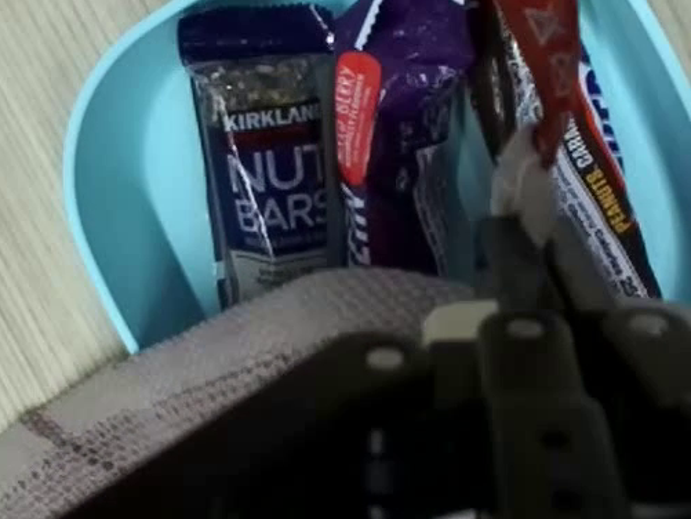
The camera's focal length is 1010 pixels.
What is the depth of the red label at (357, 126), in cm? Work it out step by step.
Physical size ≈ 3.9 cm
Edge pixels: (357, 51), (357, 185)
Size in the image = 185 - 51 = 134 px
Depth = focal length * physical size / size in the image = 1010 * 3.9 / 134 = 29.4 cm
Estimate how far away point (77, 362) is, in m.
0.371
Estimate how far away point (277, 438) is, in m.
0.107
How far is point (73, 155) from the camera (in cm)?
32.3
